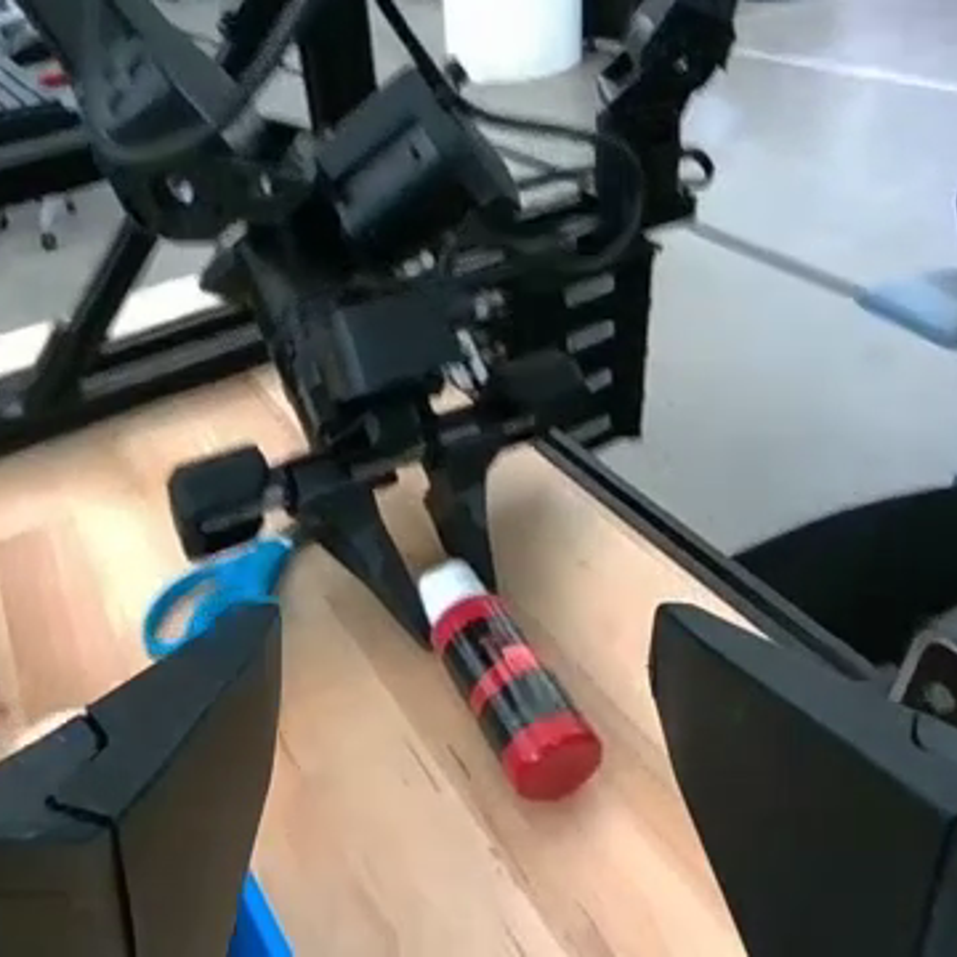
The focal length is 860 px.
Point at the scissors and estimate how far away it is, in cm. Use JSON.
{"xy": [235, 580], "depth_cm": 39.7}
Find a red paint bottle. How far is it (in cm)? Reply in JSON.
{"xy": [548, 745], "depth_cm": 28.3}
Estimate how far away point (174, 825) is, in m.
0.068
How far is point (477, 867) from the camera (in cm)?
28.2
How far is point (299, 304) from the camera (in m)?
0.369
